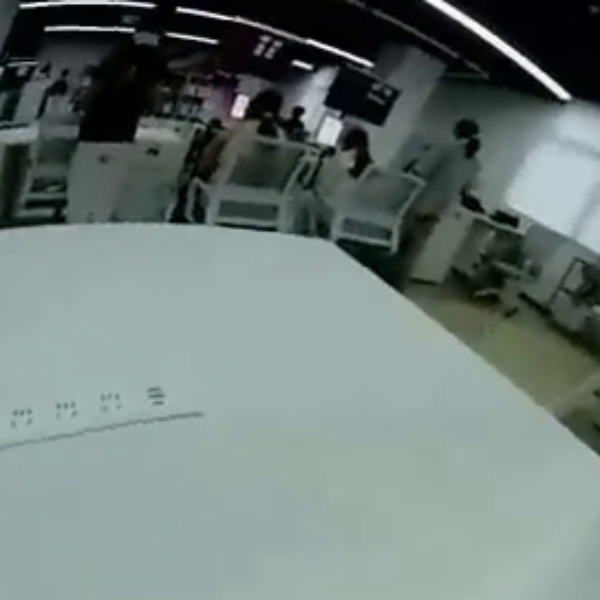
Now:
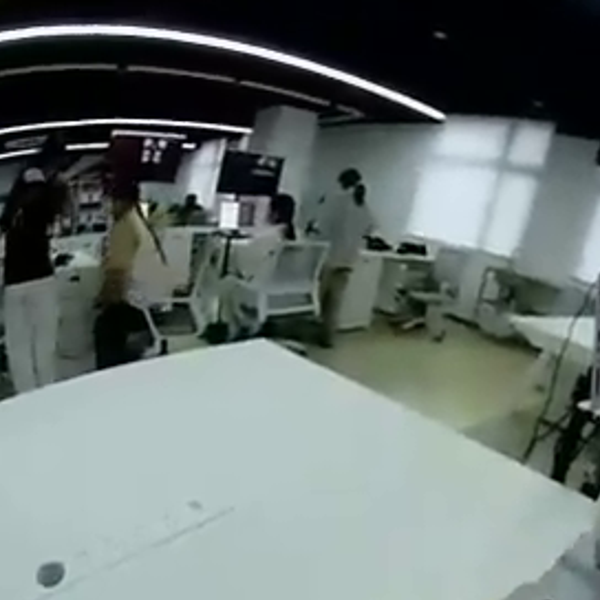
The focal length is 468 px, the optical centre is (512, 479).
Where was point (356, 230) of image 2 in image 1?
[454, 183]
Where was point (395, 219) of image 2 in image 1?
[495, 186]
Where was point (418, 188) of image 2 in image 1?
[524, 163]
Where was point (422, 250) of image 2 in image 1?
[515, 222]
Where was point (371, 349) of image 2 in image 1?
[438, 305]
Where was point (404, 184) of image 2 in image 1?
[512, 155]
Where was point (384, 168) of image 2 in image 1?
[496, 134]
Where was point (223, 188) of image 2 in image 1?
[331, 103]
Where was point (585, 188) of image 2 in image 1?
out of view
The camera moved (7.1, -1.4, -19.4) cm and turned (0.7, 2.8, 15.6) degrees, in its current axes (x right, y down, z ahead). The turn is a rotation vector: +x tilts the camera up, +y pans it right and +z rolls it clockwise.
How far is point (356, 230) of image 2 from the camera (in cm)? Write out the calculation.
In image 1: (454, 183)
Lens distortion: too large to triangulate
Depth ≈ 308.9 cm
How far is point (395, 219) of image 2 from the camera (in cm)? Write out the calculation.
In image 1: (495, 186)
Lens distortion: too large to triangulate
Depth ≈ 491.6 cm
